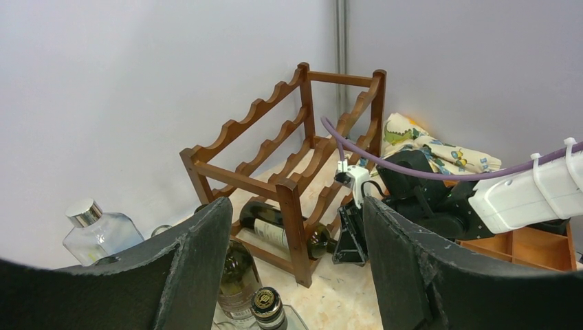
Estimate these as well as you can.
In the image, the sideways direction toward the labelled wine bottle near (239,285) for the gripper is left.
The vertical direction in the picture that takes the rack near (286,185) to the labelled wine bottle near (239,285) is down.
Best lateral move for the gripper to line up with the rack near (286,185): left.
